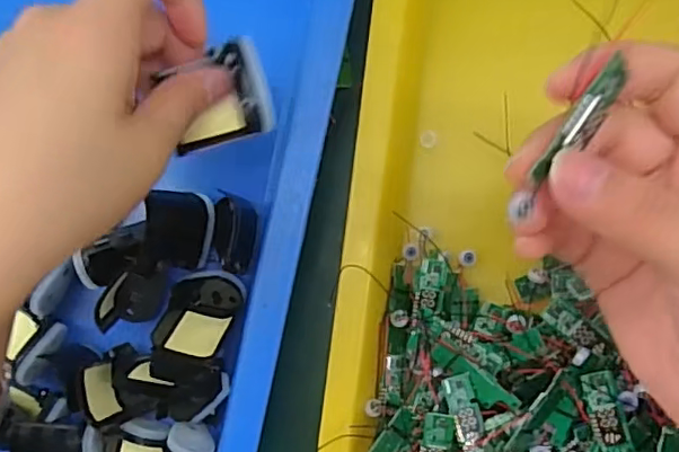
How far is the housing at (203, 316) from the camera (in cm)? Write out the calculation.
Edges: (221, 272), (181, 357)
Physical size ≈ 4.4 cm
Size in pixels = √((221 − 181)² + (357 − 272)²) = 94 px
Focal length ≈ 630 px
Depth = focal length × physical size / size in pixels = 630 × 4.4 / 94 = 29.5 cm
